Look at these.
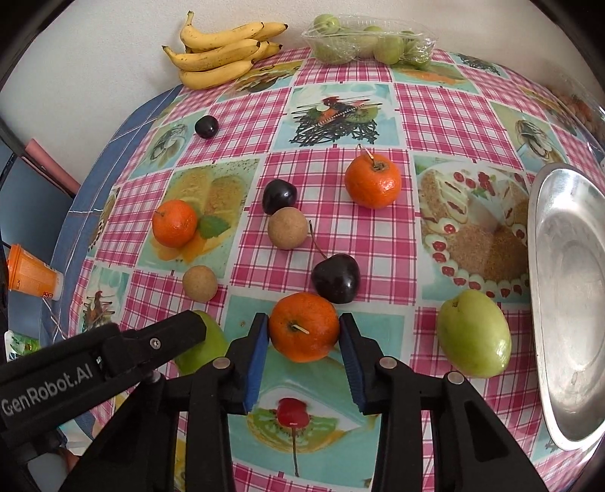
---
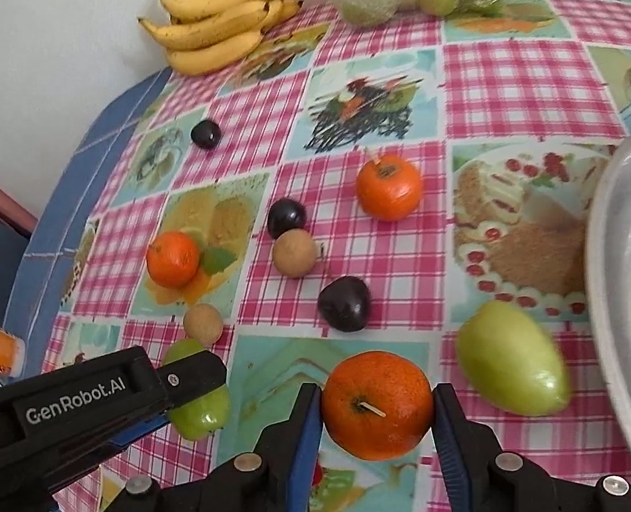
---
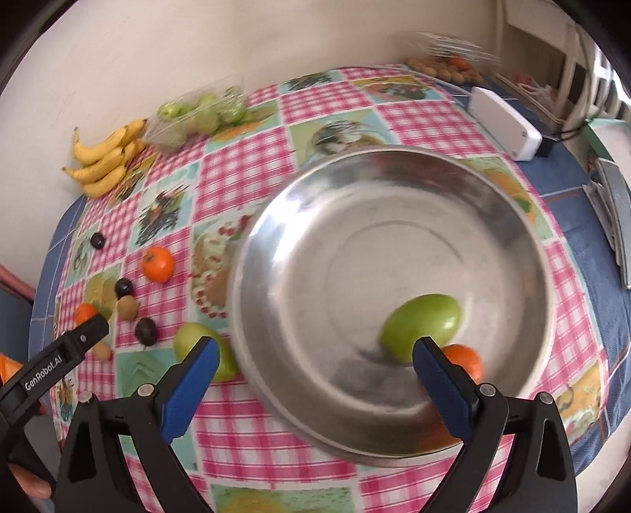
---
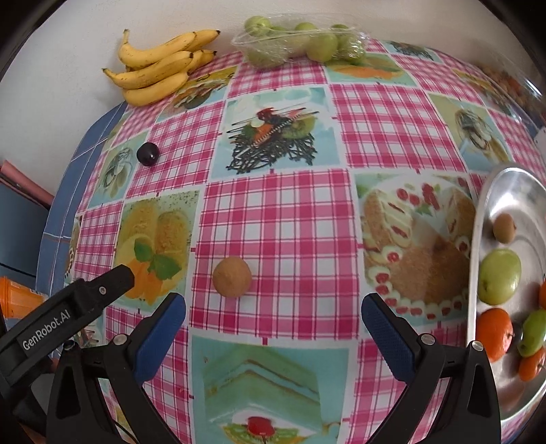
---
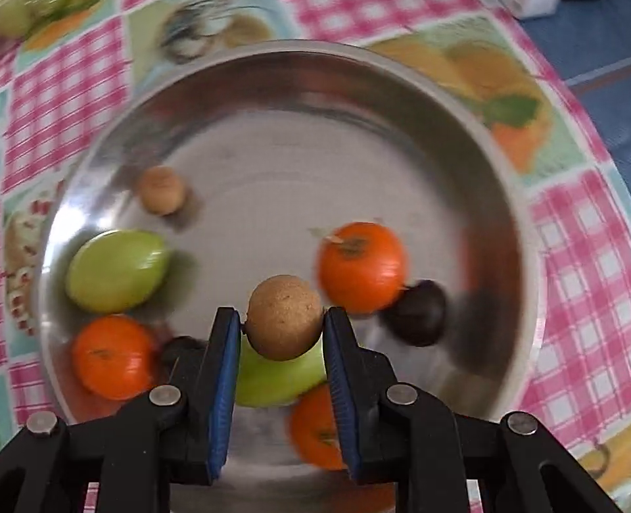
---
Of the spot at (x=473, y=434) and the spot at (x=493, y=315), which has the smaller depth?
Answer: The spot at (x=473, y=434), I think.
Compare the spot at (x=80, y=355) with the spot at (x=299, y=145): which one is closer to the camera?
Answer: The spot at (x=80, y=355) sits closer.
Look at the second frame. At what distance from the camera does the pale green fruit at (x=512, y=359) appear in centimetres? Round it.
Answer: The pale green fruit at (x=512, y=359) sits about 11 centimeters away.
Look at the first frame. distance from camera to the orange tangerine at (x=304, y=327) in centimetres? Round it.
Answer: Depth: 10 centimeters.
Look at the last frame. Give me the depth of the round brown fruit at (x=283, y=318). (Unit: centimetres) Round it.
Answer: Depth: 12 centimeters.
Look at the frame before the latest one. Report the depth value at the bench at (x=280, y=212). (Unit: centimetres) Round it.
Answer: The depth is 16 centimeters.
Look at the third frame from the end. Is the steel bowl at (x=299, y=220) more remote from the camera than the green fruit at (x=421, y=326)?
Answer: Yep
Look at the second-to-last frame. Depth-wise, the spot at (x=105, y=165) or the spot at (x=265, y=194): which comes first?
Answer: Pretty sure it's the spot at (x=265, y=194).
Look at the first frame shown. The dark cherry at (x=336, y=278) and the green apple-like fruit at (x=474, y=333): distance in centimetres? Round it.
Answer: Estimated: 8 centimeters.
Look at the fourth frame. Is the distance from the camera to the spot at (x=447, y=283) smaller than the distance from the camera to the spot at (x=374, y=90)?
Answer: Yep
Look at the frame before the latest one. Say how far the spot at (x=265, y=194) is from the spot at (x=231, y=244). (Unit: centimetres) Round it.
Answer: Looks like 5 centimeters.
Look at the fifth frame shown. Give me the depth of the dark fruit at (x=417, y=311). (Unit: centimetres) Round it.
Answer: 16 centimeters or so.
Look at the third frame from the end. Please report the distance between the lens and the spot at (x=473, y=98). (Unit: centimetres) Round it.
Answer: Roughly 21 centimeters.
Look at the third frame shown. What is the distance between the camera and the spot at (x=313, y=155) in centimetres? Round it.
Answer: Depth: 24 centimeters.
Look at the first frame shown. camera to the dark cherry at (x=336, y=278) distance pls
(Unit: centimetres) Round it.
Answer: Looks like 12 centimeters.
